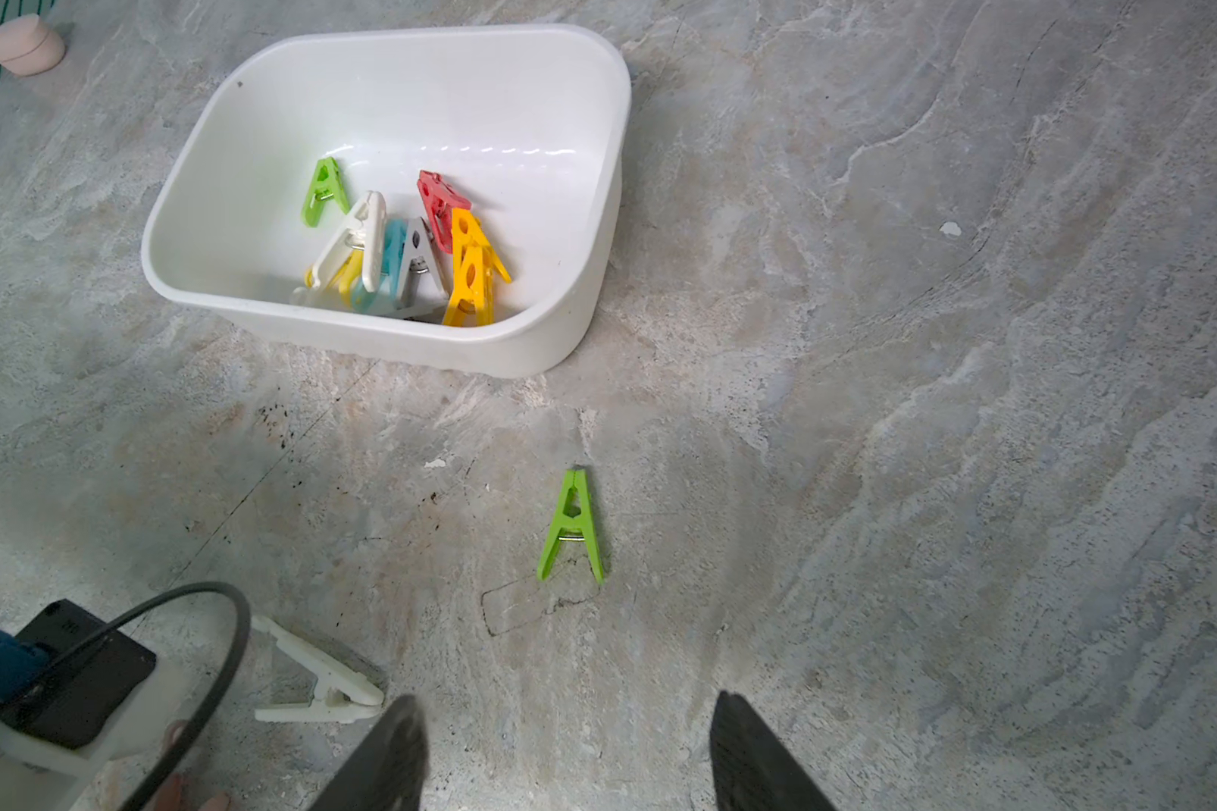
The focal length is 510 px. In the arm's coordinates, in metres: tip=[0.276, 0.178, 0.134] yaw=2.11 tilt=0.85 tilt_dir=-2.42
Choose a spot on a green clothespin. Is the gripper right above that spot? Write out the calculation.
Green clothespin: pixel (571, 528)
Where the gripper would land: (622, 681)
Error right in the picture ≈ -0.020 m
Error up in the picture ≈ 0.058 m
Picture right, in the arm's axes = (cos(yaw), sin(yaw)) = (cos(2.11), sin(2.11)) = (-0.513, 0.858)
Picture up, in the arm's axes = (-sin(yaw), cos(yaw)) = (-0.858, -0.513)
Move = error right × picture right + error up × picture up = -0.020 × (-0.513, 0.858) + 0.058 × (-0.858, -0.513) = (-0.040, -0.047) m
Target = tip + move = (0.276, 0.178) + (-0.040, -0.047) = (0.236, 0.131) m
Distance to move = √((-0.040)² + (-0.047)²) = 0.062 m
Lined up (within 0.02 m)? 0.062 ≥ 0.02, so no
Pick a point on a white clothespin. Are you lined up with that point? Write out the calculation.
White clothespin: pixel (344, 696)
Where the gripper would land: (622, 681)
Error right in the picture ≈ -0.127 m
Error up in the picture ≈ -0.009 m
Picture right, in the arm's axes = (cos(yaw), sin(yaw)) = (cos(2.11), sin(2.11)) = (-0.513, 0.858)
Picture up, in the arm's axes = (-sin(yaw), cos(yaw)) = (-0.858, -0.513)
Move = error right × picture right + error up × picture up = -0.127 × (-0.513, 0.858) + (-0.009) × (-0.858, -0.513) = (0.073, -0.104) m
Target = tip + move = (0.276, 0.178) + (0.073, -0.104) = (0.349, 0.074) m
Distance to move = √(0.073² + (-0.104)²) = 0.127 m
Lined up (within 0.02 m)? 0.127 ≥ 0.02, so no
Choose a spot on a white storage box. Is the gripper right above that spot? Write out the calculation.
White storage box: pixel (501, 105)
Where the gripper would land: (622, 681)
Error right in the picture ≈ -0.058 m
Error up in the picture ≈ 0.289 m
Picture right, in the arm's axes = (cos(yaw), sin(yaw)) = (cos(2.11), sin(2.11)) = (-0.513, 0.858)
Picture up, in the arm's axes = (-sin(yaw), cos(yaw)) = (-0.858, -0.513)
Move = error right × picture right + error up × picture up = -0.058 × (-0.513, 0.858) + 0.289 × (-0.858, -0.513) = (-0.218, -0.198) m
Target = tip + move = (0.276, 0.178) + (-0.218, -0.198) = (0.058, -0.020) m
Distance to move = √((-0.218)² + (-0.198)²) = 0.294 m
Lined up (within 0.02 m)? 0.294 ≥ 0.02, so no
